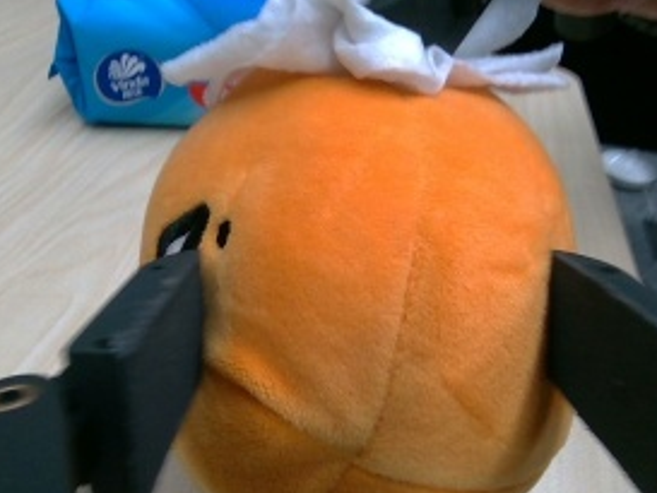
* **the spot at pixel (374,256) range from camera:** 3.0 inches
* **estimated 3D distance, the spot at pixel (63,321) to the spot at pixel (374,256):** 6.3 inches
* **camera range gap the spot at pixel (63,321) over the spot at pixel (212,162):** 3.9 inches
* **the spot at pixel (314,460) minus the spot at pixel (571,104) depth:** -11.9 inches
